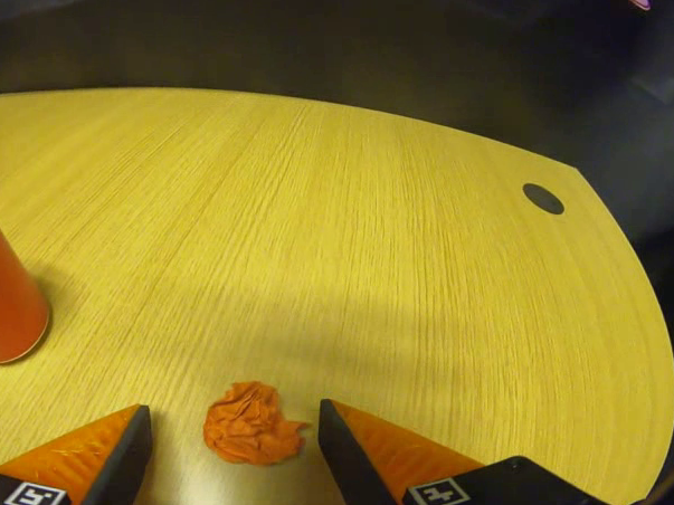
camera-nearest of pixel (174, 384) and pixel (395, 247): pixel (174, 384)
distance between pixel (174, 384) and the tabletop near (302, 220) (cm): 15
distance camera to the tabletop near (302, 220) (cm): 26
depth at pixel (167, 8) (cm): 31
pixel (278, 287) vs pixel (100, 342) nearer: pixel (100, 342)
pixel (47, 264) distance from viewpoint (cm): 18
pixel (484, 439) camera depth (cm): 16
